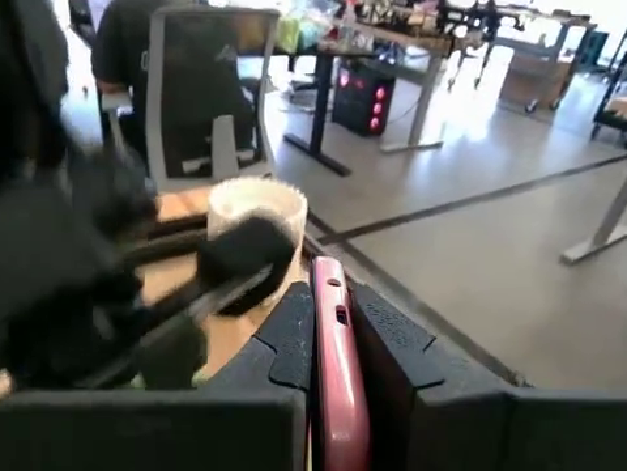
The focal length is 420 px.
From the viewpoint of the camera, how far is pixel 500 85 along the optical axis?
2.54m

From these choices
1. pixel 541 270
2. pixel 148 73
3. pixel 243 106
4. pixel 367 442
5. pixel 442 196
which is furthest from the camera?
pixel 442 196

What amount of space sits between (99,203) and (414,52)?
86.22 inches

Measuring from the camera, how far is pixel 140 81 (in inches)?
39.43

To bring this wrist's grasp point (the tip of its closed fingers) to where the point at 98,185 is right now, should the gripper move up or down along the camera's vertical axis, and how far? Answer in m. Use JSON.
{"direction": "up", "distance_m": 0.034}

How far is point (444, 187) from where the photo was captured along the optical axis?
75.89 inches

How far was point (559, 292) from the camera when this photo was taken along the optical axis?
1385 mm

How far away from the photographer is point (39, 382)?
14.0 cm

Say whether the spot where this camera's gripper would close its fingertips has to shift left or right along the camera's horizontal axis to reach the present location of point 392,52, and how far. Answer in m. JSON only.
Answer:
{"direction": "right", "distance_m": 0.365}

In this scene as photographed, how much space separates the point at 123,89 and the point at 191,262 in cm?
73.4

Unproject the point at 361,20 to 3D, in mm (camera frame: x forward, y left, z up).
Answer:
(1890, -212, 958)

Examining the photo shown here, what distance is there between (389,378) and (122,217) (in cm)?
9.5

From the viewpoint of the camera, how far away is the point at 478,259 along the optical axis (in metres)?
1.48

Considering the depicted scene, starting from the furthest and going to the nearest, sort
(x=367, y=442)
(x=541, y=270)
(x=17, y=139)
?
1. (x=541, y=270)
2. (x=17, y=139)
3. (x=367, y=442)

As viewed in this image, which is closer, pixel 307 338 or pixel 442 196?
pixel 307 338

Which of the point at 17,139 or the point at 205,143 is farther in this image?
the point at 205,143

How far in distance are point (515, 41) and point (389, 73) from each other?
0.79 meters

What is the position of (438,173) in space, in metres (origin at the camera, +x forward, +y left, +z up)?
(2.045, -0.594, 0.297)

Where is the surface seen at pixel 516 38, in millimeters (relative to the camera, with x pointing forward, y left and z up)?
(2305, -1095, 1061)

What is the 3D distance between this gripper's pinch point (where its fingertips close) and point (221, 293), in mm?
78

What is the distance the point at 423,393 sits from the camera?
59mm

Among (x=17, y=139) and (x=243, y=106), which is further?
(x=243, y=106)

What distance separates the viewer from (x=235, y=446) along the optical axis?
3.5cm

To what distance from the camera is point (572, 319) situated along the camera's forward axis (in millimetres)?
1281

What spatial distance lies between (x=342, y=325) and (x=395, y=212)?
1.62 meters

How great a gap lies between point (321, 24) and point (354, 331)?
173.6 centimetres

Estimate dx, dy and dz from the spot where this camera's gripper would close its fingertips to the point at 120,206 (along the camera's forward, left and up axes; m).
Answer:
(0.017, 0.065, 0.027)
